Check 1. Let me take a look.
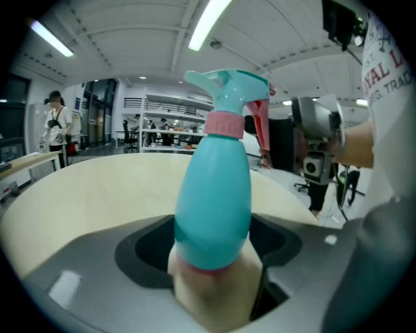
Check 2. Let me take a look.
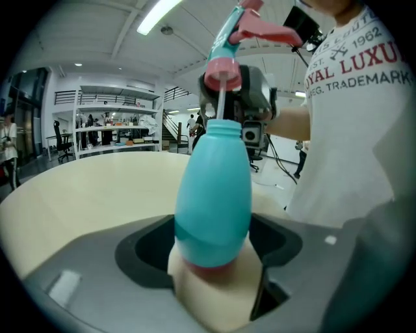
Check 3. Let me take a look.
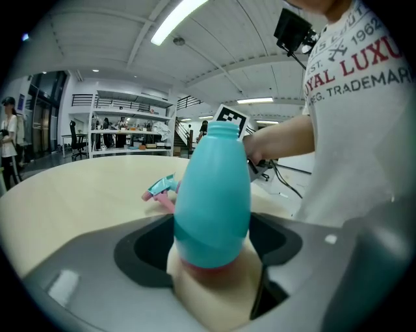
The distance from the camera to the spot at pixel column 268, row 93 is 2.61 m.
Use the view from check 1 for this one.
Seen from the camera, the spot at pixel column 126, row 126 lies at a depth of 2.74 m.
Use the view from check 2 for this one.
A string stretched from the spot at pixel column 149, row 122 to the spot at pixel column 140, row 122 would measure 0.25 m.
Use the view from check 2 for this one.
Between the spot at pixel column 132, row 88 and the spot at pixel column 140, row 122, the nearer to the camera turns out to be the spot at pixel column 132, row 88.
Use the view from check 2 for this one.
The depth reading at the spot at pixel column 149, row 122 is 2.08 m.
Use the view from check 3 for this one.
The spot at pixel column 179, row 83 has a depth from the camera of 2.59 m.
